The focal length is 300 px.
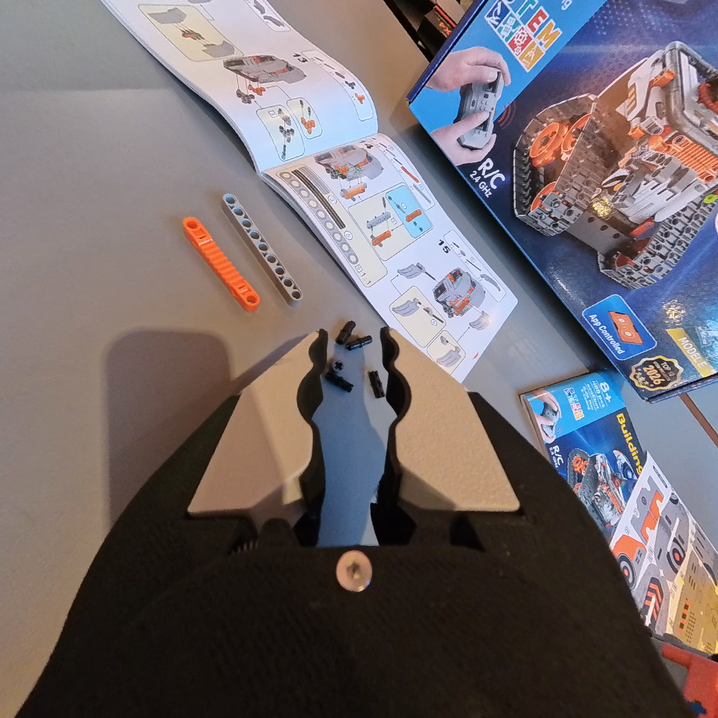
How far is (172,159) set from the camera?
0.170 meters

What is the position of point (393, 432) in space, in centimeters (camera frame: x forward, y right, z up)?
(8.1, 1.0, -2.0)

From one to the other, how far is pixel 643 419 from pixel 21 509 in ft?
1.404

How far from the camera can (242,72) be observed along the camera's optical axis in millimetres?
198

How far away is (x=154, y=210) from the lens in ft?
0.514

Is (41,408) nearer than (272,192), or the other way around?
(41,408)

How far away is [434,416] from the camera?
0.086m

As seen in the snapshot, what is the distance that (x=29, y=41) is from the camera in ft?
0.514

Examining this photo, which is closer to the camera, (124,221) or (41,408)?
(41,408)

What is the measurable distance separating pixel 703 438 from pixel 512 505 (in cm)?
43.1

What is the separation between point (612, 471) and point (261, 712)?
297mm

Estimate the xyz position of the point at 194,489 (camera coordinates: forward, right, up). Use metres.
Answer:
(0.067, -0.036, -0.029)

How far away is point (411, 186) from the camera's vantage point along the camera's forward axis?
9.51 inches

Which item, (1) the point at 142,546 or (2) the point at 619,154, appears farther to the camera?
(2) the point at 619,154

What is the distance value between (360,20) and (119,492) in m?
0.437

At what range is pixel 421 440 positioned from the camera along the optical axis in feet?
0.258

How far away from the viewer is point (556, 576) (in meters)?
0.053
